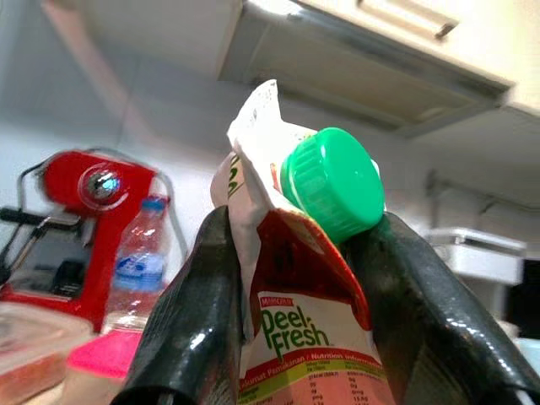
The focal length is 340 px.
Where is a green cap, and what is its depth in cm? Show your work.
Pixel: (331, 180)
Opposite edges: (298, 145), (375, 223)
Size in the image = √((375 - 298)² + (223 - 145)²) = 110 px
Real size ≈ 2.4 cm
Depth = focal length · real size / size in the image = 340 · 2.4 / 110 = 7.4 cm
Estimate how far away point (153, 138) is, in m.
0.826
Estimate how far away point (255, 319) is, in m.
0.083
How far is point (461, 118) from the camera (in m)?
0.791
